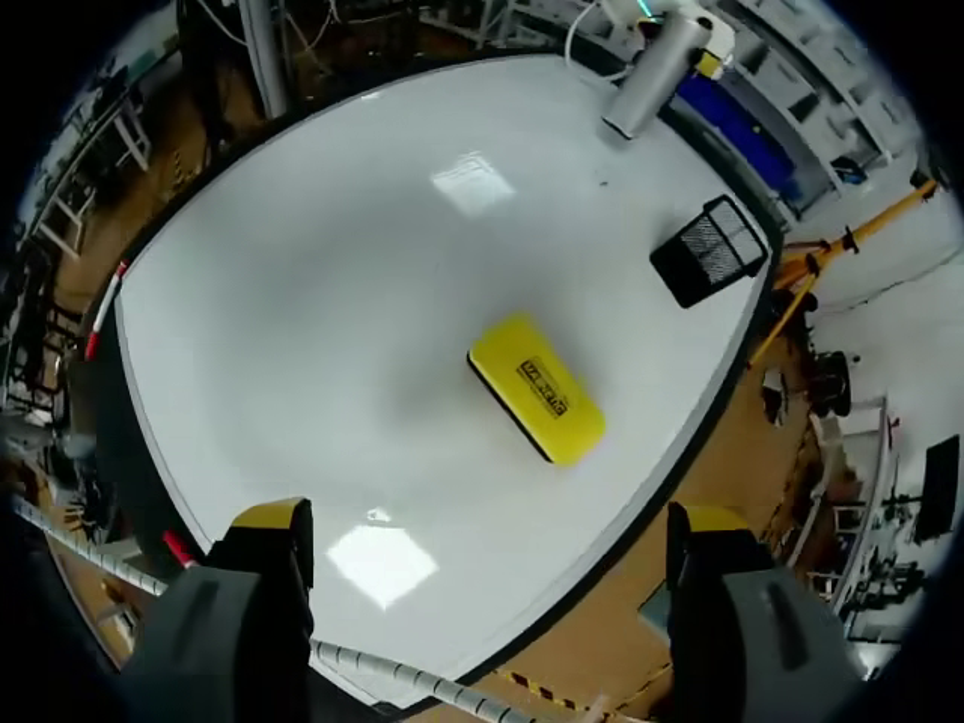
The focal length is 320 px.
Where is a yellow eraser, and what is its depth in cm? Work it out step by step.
Location: (517, 362)
Endpoints: (491, 328), (585, 454)
Apparent size = √((585 - 491)² + (454 - 328)²) = 157 px
Actual size ≈ 11.1 cm
Depth = focal length · actual size / apparent size = 320 · 11.1 / 157 = 22.6 cm
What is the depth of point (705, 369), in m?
0.283
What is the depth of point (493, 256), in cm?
26.2
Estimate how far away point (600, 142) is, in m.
0.333
